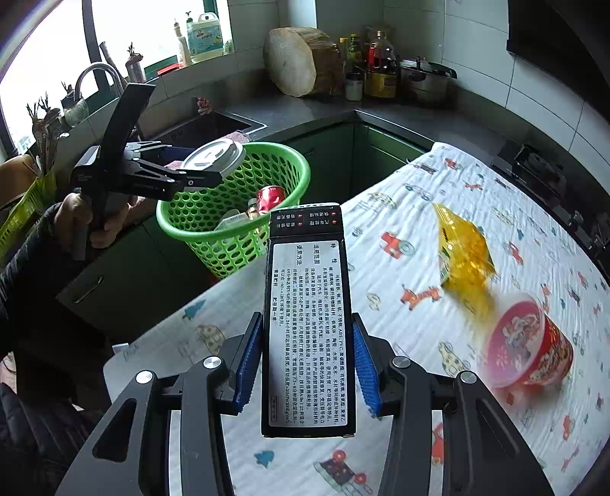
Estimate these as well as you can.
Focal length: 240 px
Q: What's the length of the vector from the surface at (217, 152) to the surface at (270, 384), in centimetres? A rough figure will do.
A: 25 centimetres
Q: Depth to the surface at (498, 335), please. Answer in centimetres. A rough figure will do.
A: 18 centimetres
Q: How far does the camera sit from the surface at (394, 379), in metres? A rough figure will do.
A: 0.07 metres
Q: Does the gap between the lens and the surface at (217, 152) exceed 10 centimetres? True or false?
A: true
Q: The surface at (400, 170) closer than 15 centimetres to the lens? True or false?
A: false
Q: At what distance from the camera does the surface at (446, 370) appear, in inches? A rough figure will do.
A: 7 inches
